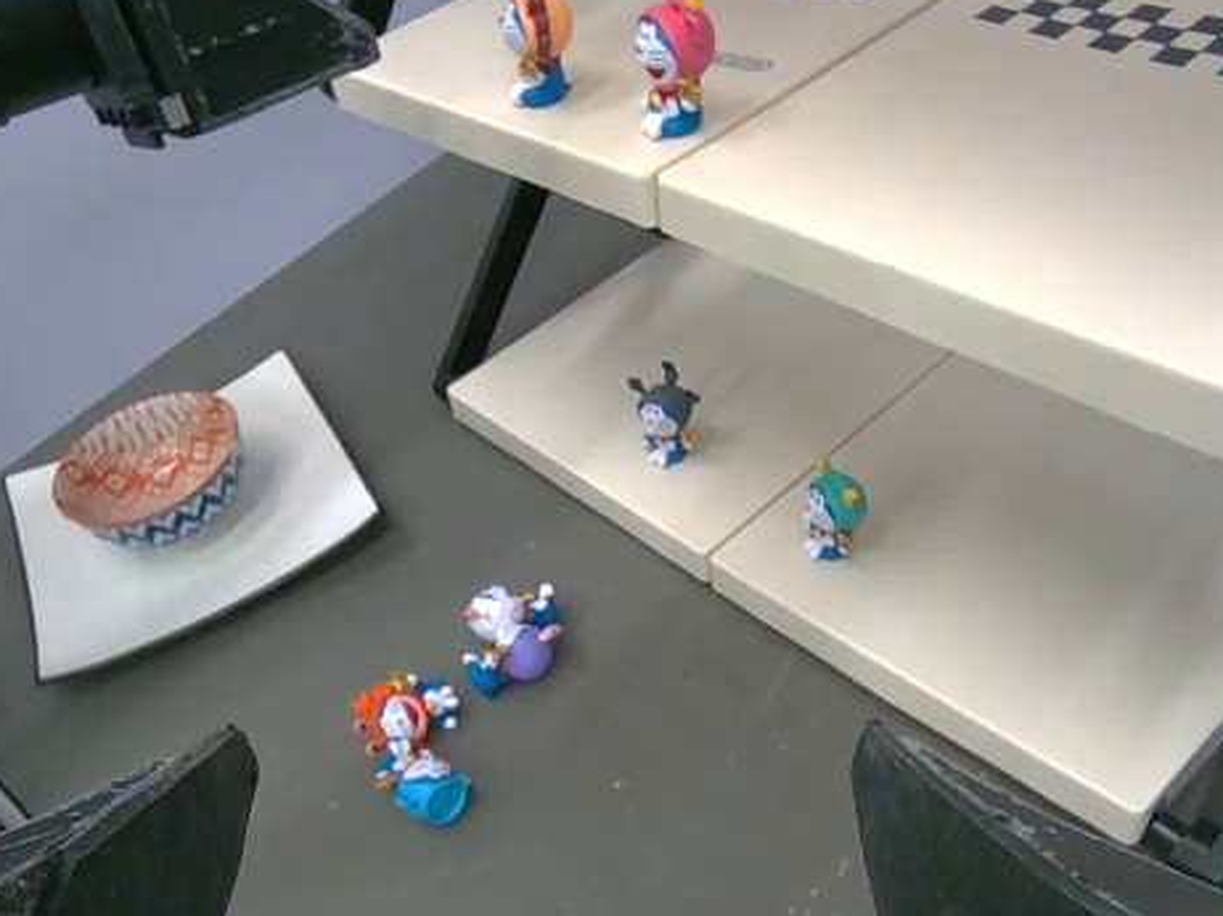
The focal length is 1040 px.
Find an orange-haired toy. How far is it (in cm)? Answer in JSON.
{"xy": [538, 17], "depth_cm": 39.9}
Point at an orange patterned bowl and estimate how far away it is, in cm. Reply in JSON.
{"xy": [149, 475], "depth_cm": 65.5}
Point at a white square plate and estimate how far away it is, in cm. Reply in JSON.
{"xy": [104, 599], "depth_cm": 61.9}
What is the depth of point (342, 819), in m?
0.503
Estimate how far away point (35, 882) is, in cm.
9.0
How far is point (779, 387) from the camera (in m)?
0.601
